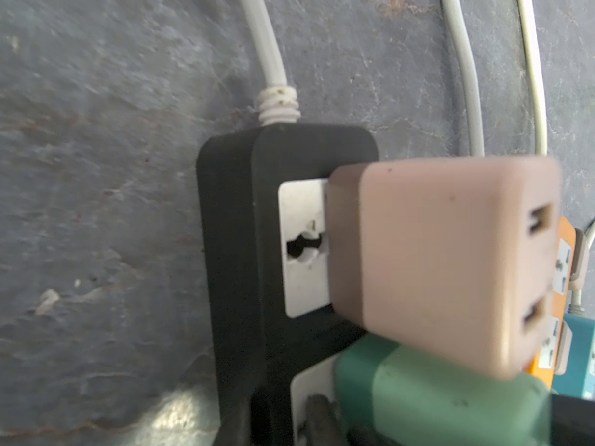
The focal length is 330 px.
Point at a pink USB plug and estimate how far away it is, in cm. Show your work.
Location: (446, 265)
Endpoints: (442, 158), (442, 357)
Size in the image = 357 - 158 = 199 px
True size ≈ 3.9 cm
Distance = focal length * true size / size in the image = 330 * 3.9 / 199 = 6.5 cm
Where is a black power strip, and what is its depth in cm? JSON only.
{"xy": [236, 257], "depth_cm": 9.0}
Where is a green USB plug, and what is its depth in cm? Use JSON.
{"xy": [446, 415], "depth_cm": 7.3}
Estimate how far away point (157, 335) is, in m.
0.099
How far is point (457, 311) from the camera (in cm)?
6.6
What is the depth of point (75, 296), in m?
0.086
